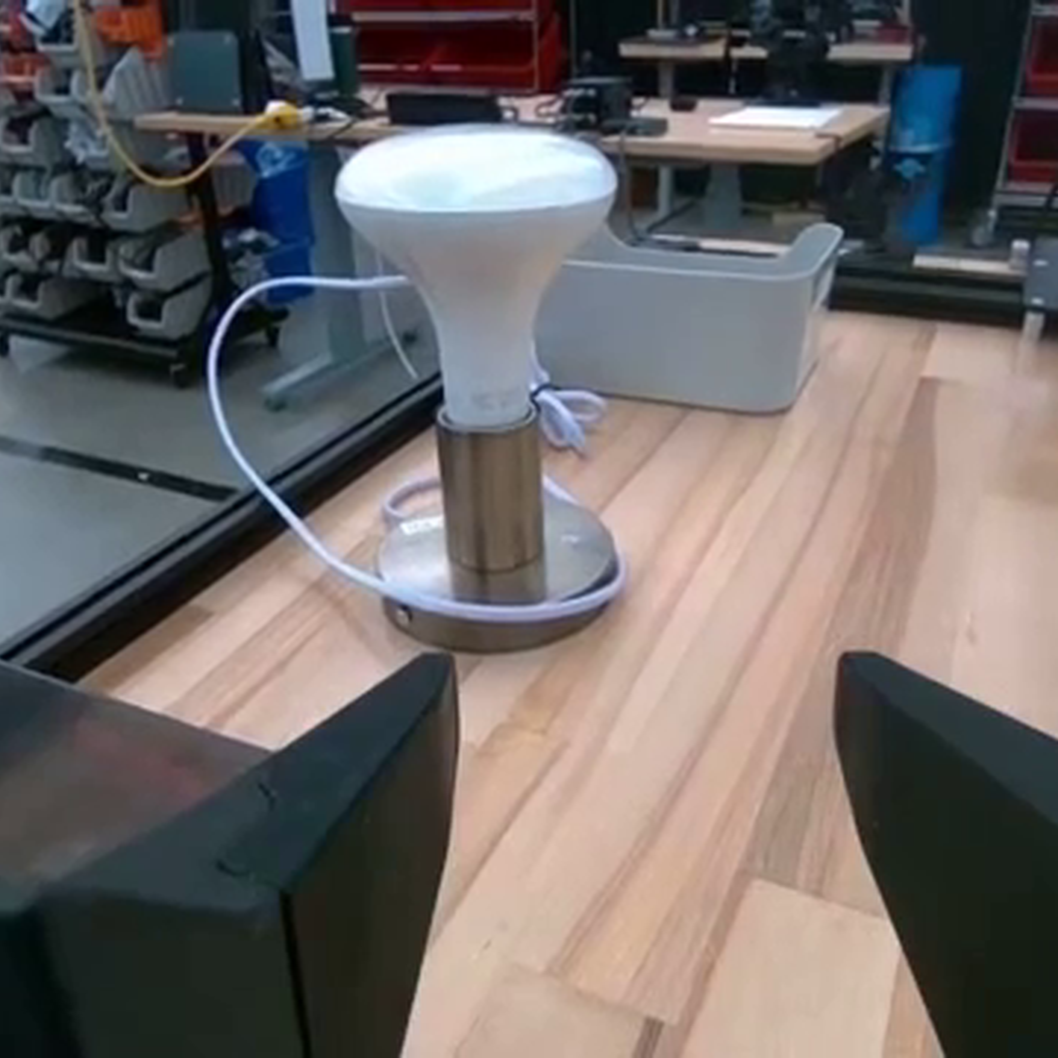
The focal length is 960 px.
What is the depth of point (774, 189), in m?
2.564
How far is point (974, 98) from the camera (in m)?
3.616
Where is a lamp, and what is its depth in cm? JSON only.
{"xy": [474, 201], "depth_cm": 29.1}
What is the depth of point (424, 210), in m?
0.291
